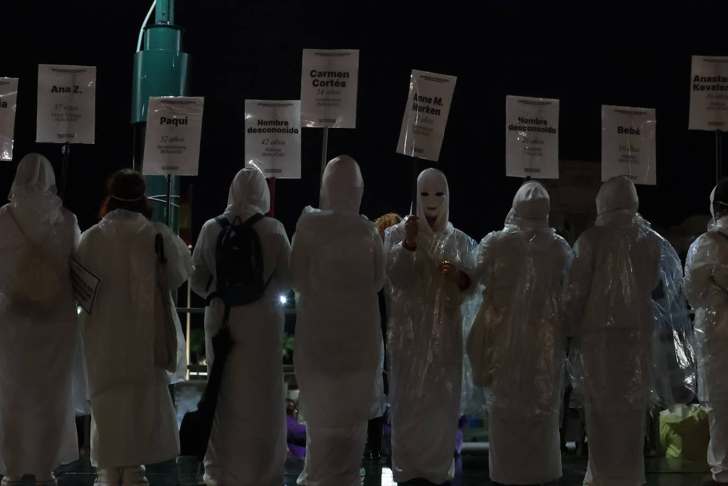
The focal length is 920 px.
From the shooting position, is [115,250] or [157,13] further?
[157,13]

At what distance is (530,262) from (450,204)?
5460mm

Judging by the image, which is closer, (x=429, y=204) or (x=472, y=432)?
(x=429, y=204)

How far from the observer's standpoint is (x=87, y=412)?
5.01 meters

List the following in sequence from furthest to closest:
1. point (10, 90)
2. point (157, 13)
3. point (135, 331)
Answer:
point (157, 13)
point (10, 90)
point (135, 331)

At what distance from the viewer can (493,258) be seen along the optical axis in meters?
4.77

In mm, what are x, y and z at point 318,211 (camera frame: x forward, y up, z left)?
(4750, 161, 237)

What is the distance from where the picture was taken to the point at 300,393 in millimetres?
4648

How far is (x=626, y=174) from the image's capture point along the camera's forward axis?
5441 mm

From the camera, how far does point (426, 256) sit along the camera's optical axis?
4844 mm

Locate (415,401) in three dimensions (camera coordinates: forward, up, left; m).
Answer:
(4.73, -0.82, -0.26)

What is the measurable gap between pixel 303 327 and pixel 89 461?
1934 mm

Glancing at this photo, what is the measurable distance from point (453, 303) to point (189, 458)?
211 centimetres

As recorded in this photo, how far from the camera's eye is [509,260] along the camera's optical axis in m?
4.73

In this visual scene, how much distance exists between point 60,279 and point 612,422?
291 cm

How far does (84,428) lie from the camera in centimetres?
602

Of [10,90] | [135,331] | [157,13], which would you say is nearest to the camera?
[135,331]

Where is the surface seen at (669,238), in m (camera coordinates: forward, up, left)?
(11.22, 0.06, -3.74)

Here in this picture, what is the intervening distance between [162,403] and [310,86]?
79.8 inches

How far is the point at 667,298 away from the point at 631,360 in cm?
54

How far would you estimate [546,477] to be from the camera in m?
4.64

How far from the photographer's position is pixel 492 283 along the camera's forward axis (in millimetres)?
4781

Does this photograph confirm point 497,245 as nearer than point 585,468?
Yes
